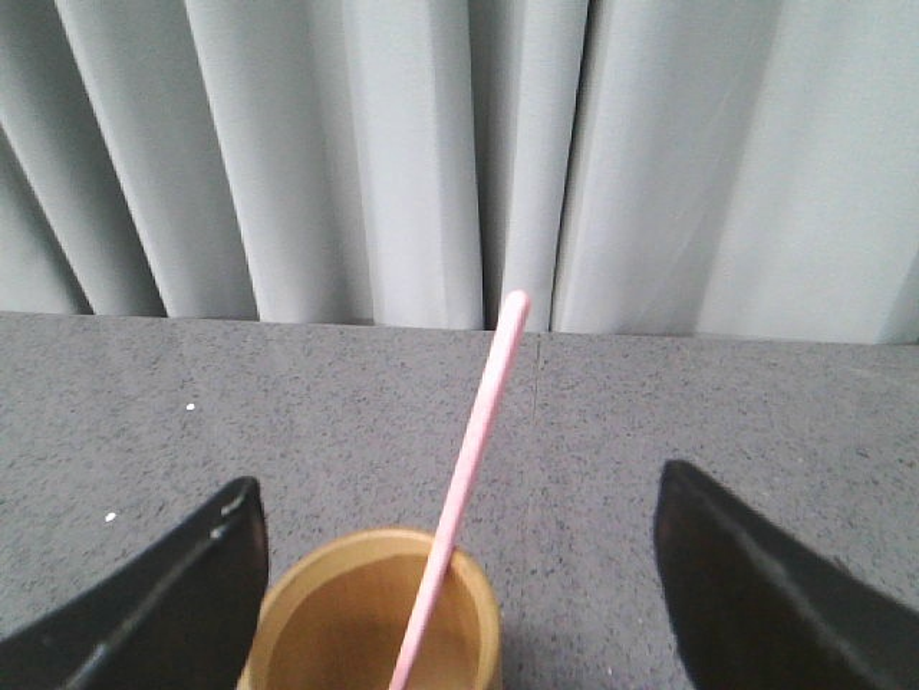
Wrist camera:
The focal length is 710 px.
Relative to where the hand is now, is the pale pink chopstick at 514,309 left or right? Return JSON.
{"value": "right"}
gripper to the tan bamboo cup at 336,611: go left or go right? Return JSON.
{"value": "left"}
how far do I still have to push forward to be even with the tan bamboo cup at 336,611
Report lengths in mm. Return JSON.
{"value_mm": 106}
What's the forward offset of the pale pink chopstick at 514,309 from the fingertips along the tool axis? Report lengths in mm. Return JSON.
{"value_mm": 120}
